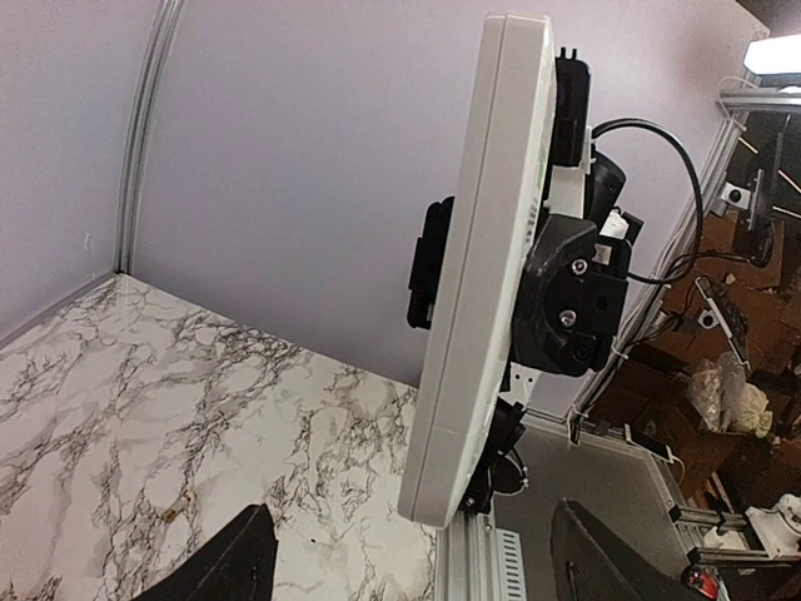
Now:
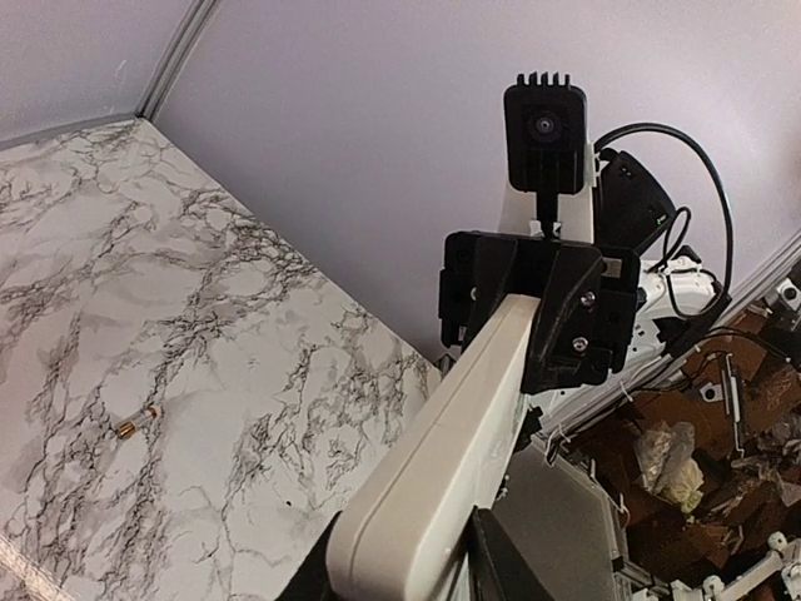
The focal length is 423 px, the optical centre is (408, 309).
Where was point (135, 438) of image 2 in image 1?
[178, 520]
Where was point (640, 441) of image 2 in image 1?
[690, 387]
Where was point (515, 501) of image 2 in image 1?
[542, 488]
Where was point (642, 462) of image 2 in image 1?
[699, 406]
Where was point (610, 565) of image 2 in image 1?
[667, 517]
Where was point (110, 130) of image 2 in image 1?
[98, 293]
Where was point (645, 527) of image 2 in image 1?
[735, 465]
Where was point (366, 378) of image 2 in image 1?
[365, 424]
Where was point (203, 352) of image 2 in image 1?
[218, 443]
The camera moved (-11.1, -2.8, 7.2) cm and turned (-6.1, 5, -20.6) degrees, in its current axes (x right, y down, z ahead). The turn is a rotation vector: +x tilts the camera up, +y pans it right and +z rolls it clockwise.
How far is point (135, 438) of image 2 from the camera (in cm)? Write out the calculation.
Match in image 1: (178, 520)
Lens distortion: too large to triangulate
Estimated depth ≈ 30.3 cm
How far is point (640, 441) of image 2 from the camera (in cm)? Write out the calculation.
Match in image 1: (690, 387)
Lens distortion: too large to triangulate
Estimated depth ≈ 179.4 cm
